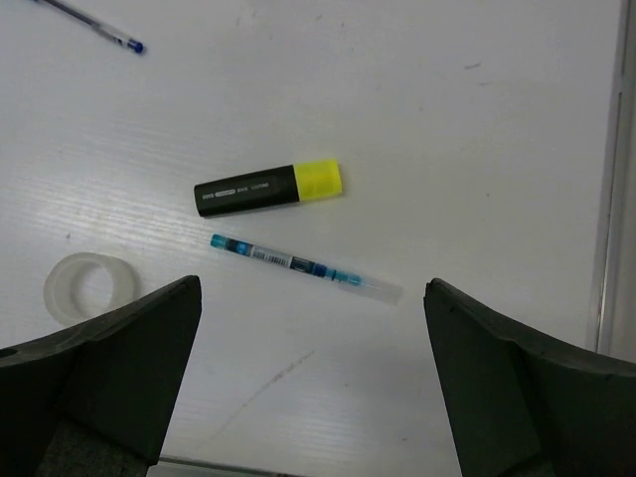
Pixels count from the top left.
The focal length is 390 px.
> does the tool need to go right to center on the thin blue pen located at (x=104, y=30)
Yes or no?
no
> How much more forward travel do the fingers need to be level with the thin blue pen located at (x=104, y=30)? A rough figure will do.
0.23 meters
